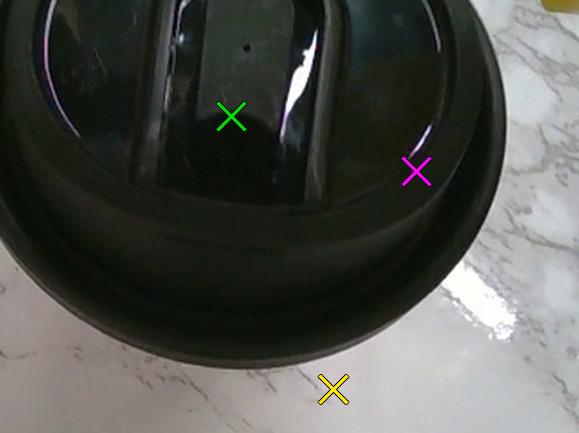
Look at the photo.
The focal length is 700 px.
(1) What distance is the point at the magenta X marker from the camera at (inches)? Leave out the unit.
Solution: 3.9
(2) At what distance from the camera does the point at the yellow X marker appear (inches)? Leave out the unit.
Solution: 8.3
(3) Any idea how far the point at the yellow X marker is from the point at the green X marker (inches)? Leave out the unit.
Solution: 5.3
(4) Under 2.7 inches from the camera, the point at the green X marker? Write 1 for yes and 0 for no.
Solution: 0
